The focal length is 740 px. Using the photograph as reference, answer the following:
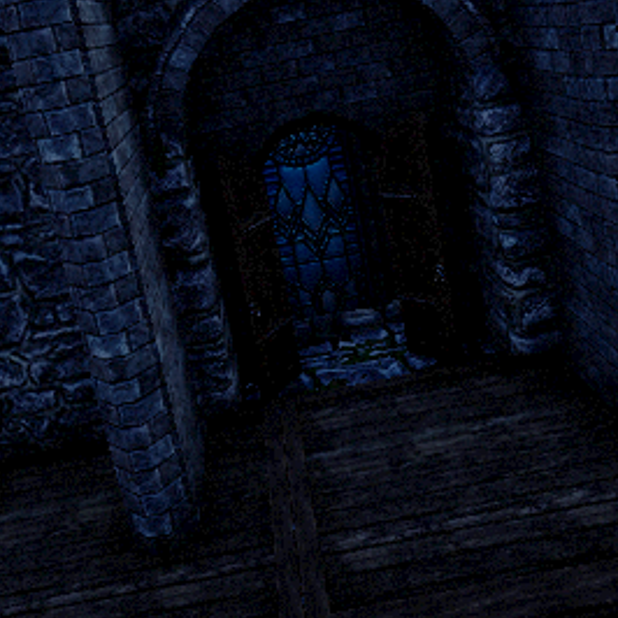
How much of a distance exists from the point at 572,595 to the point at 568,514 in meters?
0.79

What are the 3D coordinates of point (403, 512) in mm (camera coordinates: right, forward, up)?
(686, 6206, -1472)

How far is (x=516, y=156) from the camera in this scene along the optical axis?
694 cm

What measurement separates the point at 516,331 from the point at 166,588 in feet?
13.1

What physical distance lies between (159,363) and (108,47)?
258 centimetres

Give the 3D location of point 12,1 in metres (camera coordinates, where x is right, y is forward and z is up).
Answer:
(-2.00, 4.55, 2.05)

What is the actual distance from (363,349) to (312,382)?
823 millimetres

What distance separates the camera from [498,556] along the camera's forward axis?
18.5ft

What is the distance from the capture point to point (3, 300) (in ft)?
23.7

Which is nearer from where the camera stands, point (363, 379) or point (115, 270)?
point (115, 270)

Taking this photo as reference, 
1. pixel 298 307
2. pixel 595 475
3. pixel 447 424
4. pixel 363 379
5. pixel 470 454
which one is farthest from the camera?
pixel 298 307

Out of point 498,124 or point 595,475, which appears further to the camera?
point 498,124

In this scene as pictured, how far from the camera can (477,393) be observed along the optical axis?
7550 millimetres

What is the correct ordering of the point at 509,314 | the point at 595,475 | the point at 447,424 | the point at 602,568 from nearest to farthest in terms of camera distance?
the point at 602,568 < the point at 595,475 < the point at 447,424 < the point at 509,314

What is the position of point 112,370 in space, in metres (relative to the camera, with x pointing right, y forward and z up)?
(-1.46, 5.61, -0.42)

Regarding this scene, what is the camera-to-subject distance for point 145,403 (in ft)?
19.0

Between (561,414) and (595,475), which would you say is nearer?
(595,475)

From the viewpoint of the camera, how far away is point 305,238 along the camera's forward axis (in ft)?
34.1

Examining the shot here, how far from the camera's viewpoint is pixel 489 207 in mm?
7389

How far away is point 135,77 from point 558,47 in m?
3.68

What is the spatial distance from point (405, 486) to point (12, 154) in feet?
14.8

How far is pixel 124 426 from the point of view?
5.78 m

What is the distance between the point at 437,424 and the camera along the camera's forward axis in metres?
7.21
